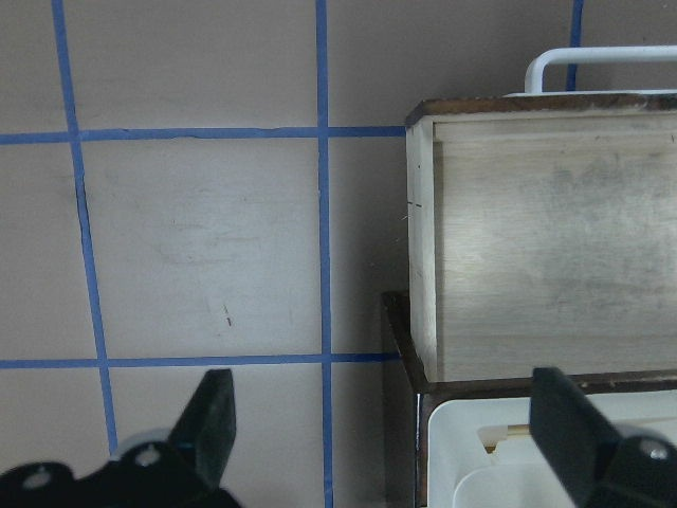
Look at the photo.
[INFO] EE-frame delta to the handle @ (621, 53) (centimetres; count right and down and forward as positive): (19.7, -14.4, 26.6)
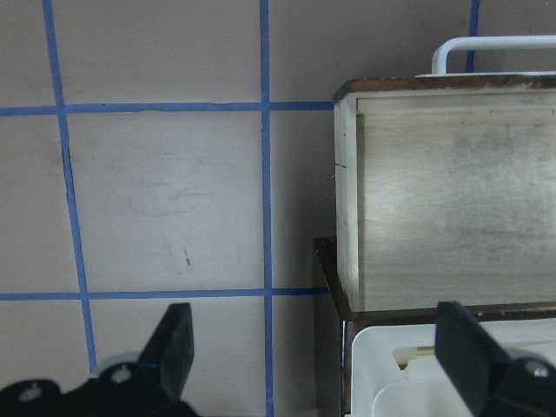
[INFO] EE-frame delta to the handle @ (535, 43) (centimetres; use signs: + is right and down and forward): (20.2, -13.8, 23.1)
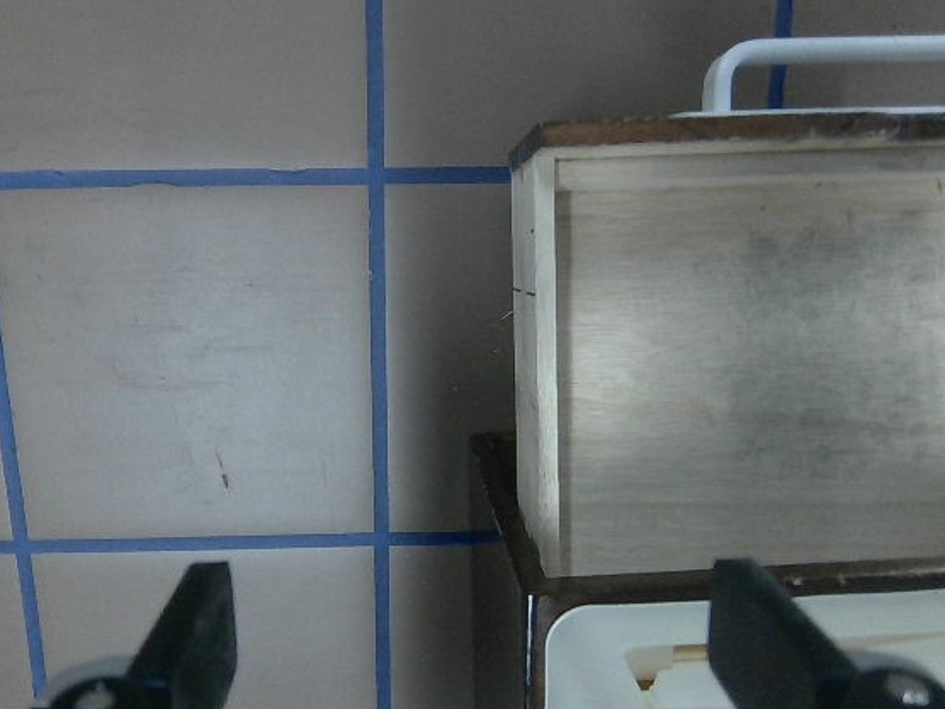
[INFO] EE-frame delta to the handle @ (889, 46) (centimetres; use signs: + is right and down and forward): (21.5, -14.8, 26.9)
